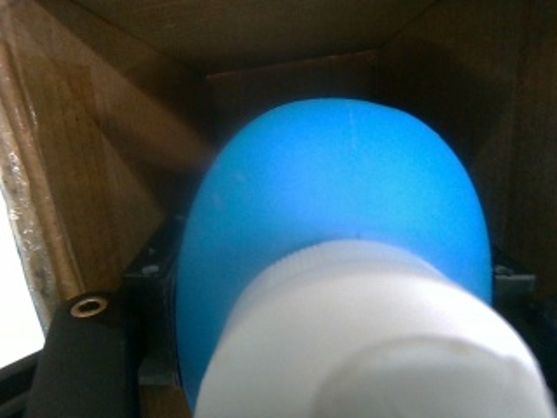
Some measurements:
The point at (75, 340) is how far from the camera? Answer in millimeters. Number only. 64
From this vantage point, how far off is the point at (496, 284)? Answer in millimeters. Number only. 79
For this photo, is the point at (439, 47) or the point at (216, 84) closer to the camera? point at (439, 47)
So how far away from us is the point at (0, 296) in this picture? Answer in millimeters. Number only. 248
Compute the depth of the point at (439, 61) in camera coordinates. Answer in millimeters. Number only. 119
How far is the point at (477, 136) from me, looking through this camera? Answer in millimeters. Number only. 99
